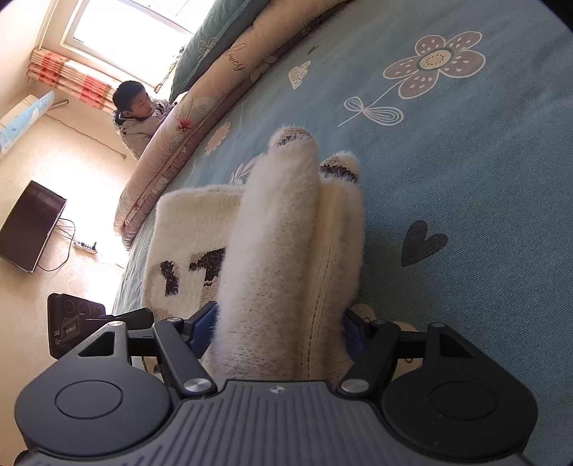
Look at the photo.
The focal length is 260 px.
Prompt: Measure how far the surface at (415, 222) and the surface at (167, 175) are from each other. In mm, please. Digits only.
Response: 1155

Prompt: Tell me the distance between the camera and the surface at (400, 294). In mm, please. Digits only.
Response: 182

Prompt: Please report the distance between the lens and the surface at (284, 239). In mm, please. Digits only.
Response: 122

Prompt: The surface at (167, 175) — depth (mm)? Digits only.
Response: 1124

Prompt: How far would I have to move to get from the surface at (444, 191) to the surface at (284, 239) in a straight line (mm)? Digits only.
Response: 148

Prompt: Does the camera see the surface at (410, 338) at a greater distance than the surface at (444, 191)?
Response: no

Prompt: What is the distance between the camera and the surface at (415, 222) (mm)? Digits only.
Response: 194

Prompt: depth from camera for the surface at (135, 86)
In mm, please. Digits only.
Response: 1147

